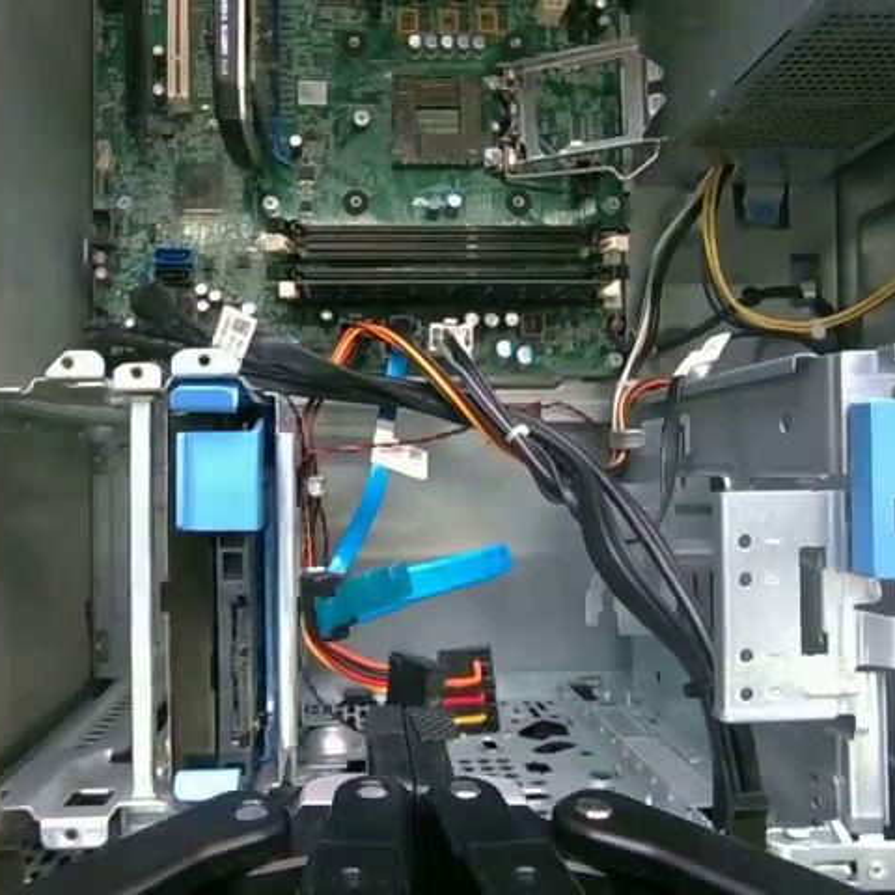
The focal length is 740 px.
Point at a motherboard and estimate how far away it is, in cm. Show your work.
Position in the image: (310, 168)
Edge pixels: (96, 191), (625, 191)
Span in pixels = 625 - 96 = 529 px
True span ~ 24.2 cm
Distance from the camera = focal length * true span / span in pixels = 740 * 24.2 / 529 = 33.9 cm
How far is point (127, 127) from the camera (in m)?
0.336
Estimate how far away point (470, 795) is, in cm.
11.7
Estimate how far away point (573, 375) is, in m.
0.341
